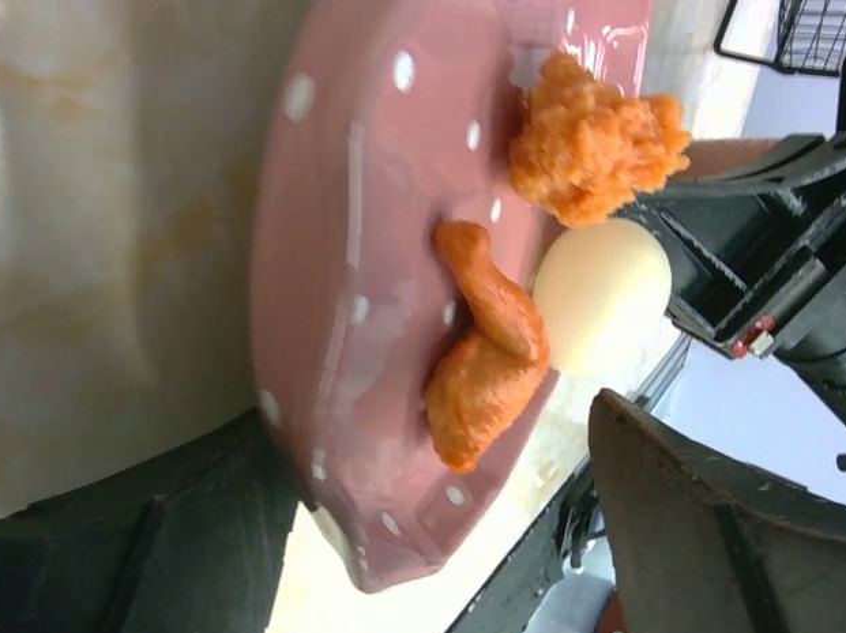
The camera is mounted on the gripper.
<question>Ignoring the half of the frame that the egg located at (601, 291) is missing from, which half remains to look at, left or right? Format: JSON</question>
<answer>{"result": "right"}</answer>
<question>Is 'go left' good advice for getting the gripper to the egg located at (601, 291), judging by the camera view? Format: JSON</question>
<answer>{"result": "no"}</answer>
